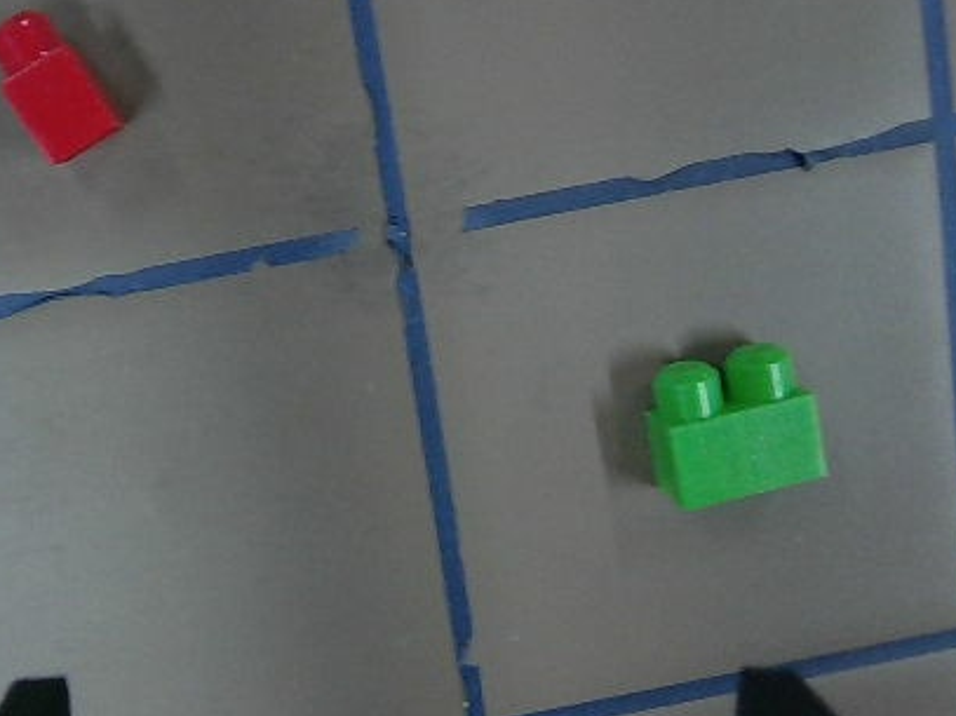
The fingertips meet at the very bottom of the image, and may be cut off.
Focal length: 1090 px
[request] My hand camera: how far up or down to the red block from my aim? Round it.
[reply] 11 cm up
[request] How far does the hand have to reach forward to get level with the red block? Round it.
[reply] about 27 cm
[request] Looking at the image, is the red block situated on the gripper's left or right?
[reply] left
